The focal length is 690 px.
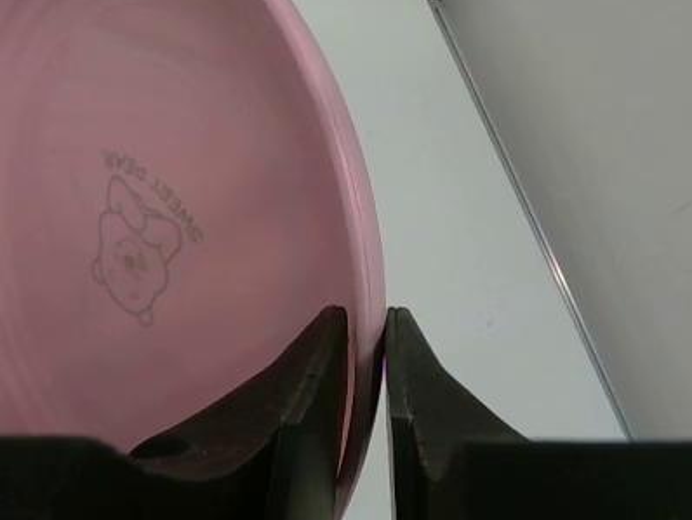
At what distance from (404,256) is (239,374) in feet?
1.048

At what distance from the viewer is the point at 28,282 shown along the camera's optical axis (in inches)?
9.02

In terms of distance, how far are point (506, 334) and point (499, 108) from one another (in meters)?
0.269

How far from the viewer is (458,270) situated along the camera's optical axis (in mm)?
526

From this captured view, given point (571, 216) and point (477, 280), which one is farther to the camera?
point (571, 216)

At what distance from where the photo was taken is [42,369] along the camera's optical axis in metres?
0.231

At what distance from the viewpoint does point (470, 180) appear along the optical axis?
22.83 inches

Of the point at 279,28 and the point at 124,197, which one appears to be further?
the point at 124,197

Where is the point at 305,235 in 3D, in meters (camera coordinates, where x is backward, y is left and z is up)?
(-0.162, 0.009, 0.006)

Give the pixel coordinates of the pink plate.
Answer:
[113,171]

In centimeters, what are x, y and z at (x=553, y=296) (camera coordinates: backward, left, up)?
(-59.6, -18.4, -3.2)

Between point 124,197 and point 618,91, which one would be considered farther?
point 618,91

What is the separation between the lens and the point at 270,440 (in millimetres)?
78

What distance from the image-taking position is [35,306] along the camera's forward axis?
22.9 cm

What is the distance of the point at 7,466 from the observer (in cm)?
3.4

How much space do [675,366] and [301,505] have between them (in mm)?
617

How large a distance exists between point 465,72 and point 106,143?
20.81 inches

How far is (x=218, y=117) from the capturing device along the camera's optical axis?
17.3 cm
